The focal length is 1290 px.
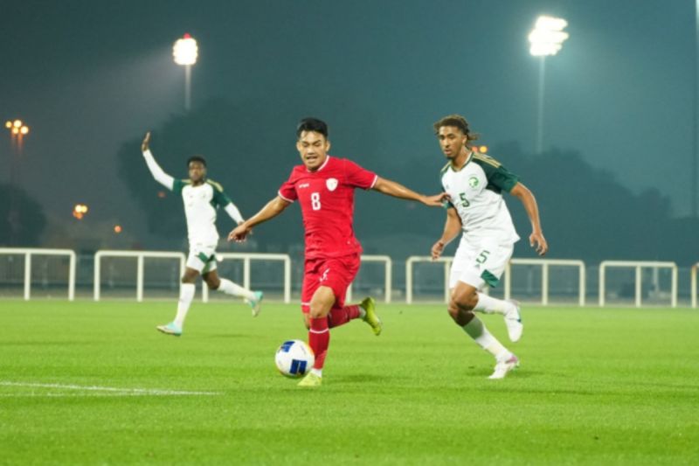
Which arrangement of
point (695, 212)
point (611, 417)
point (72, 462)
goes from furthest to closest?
point (695, 212), point (611, 417), point (72, 462)

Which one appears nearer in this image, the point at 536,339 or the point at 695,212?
the point at 536,339

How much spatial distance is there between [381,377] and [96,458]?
5446 millimetres

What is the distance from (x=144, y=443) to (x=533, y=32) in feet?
173

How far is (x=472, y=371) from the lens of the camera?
1270 cm

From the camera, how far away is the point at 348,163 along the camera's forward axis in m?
11.4

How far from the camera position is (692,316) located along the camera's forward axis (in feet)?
107

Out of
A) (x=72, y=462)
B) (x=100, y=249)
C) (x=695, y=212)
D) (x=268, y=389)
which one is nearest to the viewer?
(x=72, y=462)

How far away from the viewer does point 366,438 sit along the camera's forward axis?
7.38m

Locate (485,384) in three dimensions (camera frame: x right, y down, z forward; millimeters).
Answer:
(1169, 1301, 11070)

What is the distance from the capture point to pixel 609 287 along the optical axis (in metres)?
45.9

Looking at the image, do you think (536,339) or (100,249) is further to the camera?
(100,249)

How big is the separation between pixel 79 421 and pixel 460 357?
7.69m

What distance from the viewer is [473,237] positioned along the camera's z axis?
12508mm

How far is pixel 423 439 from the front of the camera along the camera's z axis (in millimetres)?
7355

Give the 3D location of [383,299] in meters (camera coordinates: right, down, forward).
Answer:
(1.20, 2.36, 45.78)

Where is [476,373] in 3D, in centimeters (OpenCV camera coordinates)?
(122, 135, 1235)

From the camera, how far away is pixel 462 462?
6547 millimetres

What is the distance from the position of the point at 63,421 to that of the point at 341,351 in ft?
26.7

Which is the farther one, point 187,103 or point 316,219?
point 187,103

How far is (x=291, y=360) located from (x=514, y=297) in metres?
37.1

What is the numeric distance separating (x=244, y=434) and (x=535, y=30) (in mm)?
51941

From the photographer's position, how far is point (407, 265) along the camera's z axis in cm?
4075
